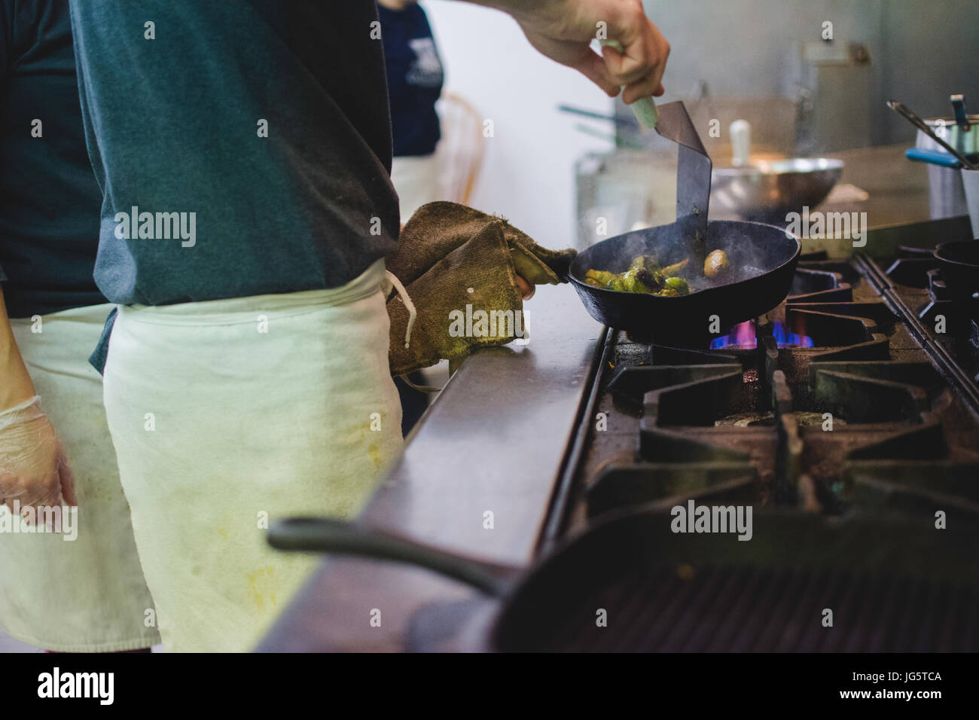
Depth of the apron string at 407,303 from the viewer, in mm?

Depth: 1545 millimetres.

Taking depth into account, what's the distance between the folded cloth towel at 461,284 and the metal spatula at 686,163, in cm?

The distance is about 29.7 centimetres.

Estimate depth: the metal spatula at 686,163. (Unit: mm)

It's 1530 millimetres away.

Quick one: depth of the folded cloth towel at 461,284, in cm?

Around 155.9 centimetres.

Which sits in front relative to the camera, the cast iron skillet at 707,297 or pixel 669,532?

Going with pixel 669,532.

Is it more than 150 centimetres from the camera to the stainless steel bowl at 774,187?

Yes

